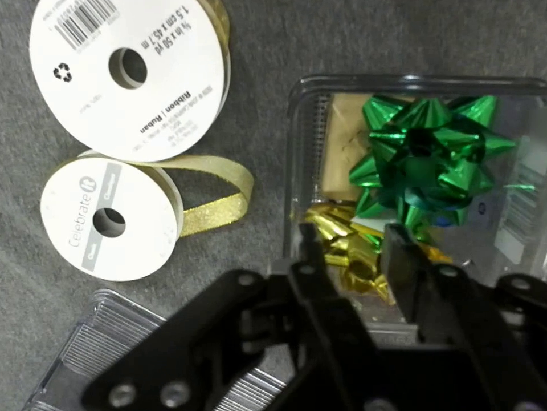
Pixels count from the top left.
**Question:** How far does the spot at <532, 17> lie from the point of view of this shot?
**Answer:** ~21.5cm.

**Question:** Estimate how far from the lens the spot at <392, 350> is.
**Answer:** ~9.3cm.

**Question:** From this vantage point, how far off is the spot at <380, 47>?
**Answer:** ~22.3cm.

**Question:** What's the depth to the spot at <388, 116>?
**Answer:** ~16.7cm.

**Question:** distance from camera to the spot at <80, 43>?
**Answer:** ~21.3cm.

**Question:** In this picture, how far from the camera is the spot at <0, 347>?
**Answer:** ~32.8cm.

